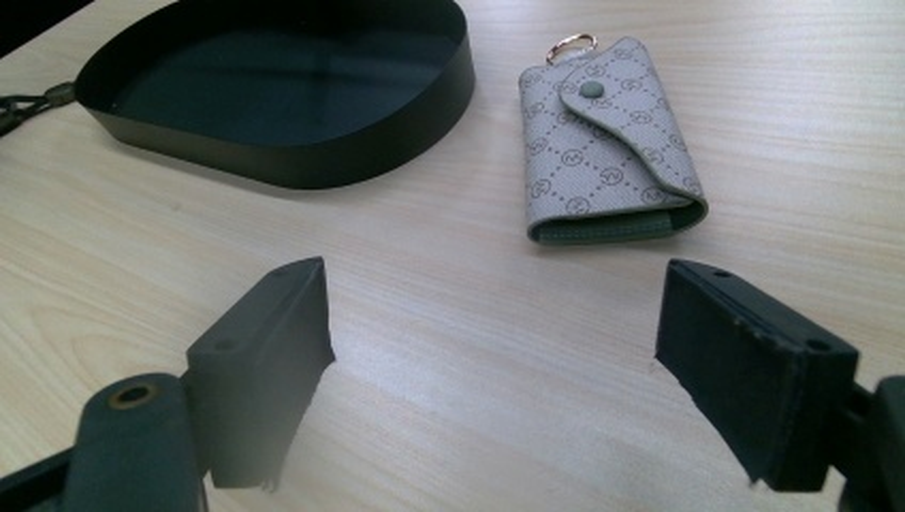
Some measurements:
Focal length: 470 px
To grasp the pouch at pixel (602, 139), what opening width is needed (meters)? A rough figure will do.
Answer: 0.06m
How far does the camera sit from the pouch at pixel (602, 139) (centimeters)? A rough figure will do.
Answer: 19cm
